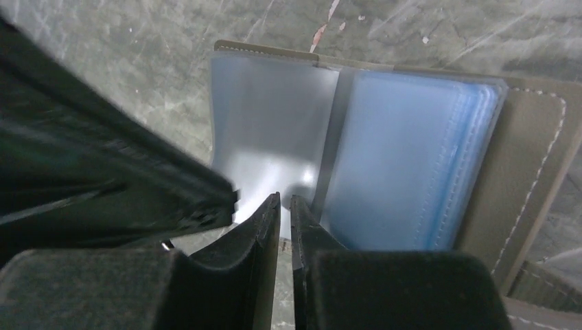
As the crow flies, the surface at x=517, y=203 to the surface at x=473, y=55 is 54 millimeters.
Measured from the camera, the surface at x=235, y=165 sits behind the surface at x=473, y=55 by 62 millimeters.
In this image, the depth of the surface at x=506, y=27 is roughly 99 millimeters.
